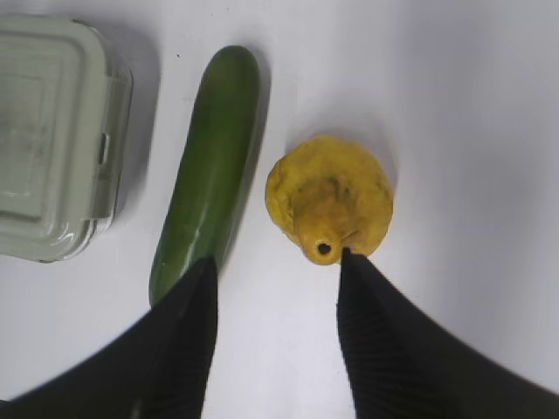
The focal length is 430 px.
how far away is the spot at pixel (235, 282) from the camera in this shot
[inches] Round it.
12 in
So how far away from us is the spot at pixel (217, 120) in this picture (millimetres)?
254 mm
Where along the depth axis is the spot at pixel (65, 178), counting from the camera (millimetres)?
251 mm
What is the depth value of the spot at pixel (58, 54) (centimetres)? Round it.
25 cm
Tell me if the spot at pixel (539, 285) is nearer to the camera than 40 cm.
yep
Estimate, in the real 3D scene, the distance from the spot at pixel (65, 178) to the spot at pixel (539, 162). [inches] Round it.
11 in
